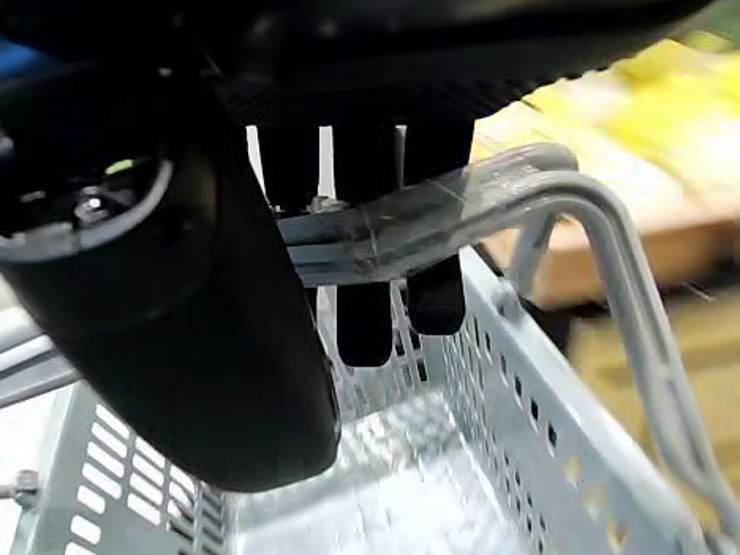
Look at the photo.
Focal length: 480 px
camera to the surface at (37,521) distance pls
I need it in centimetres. The surface at (37,521) is at a depth of 20 centimetres.
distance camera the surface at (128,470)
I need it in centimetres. The surface at (128,470) appears at a camera distance of 26 centimetres.
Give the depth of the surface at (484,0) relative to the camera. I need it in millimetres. Seen from the camera, the surface at (484,0) lies at a depth of 54 millimetres.
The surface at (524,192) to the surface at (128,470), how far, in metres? The distance from the surface at (524,192) to the surface at (128,470) is 0.27 metres.
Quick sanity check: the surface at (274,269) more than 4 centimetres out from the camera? Yes.
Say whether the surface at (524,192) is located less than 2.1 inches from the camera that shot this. No.
